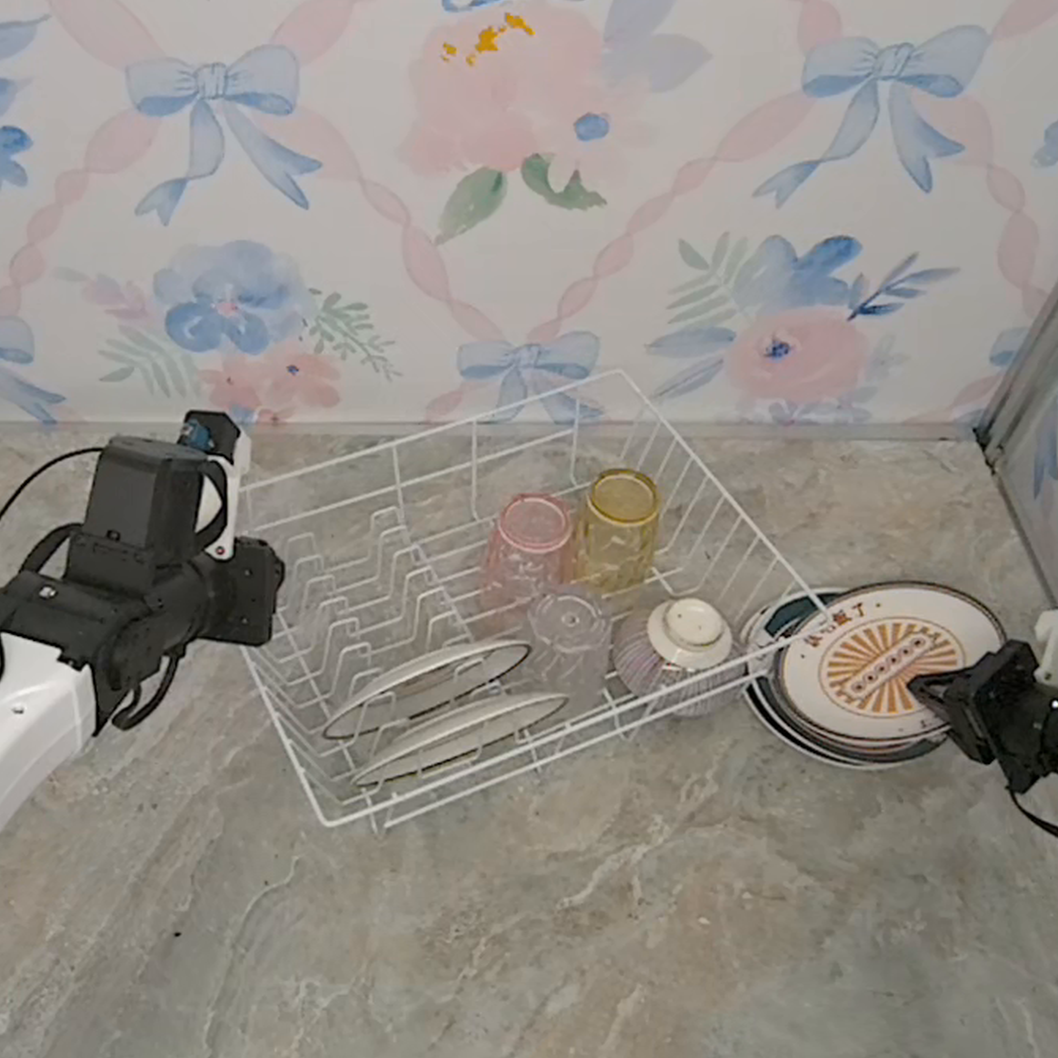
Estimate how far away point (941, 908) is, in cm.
91.1
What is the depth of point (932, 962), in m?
0.887
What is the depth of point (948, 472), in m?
1.196
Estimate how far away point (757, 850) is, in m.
0.942
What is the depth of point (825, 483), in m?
1.188
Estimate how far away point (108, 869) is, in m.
0.930
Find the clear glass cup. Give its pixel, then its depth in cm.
(558, 649), 93.2 cm
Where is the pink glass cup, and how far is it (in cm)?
(532, 550), 98.8 cm
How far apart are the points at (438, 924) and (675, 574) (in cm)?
39.9
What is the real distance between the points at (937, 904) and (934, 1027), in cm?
9.7
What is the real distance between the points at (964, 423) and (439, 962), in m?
0.826
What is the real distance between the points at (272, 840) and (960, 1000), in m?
0.528
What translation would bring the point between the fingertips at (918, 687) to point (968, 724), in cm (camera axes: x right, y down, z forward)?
-0.6, 1.6, -9.2
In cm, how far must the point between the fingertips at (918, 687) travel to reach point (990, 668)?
10.2
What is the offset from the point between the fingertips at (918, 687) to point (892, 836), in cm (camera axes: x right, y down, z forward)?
-2.1, 12.0, -0.1
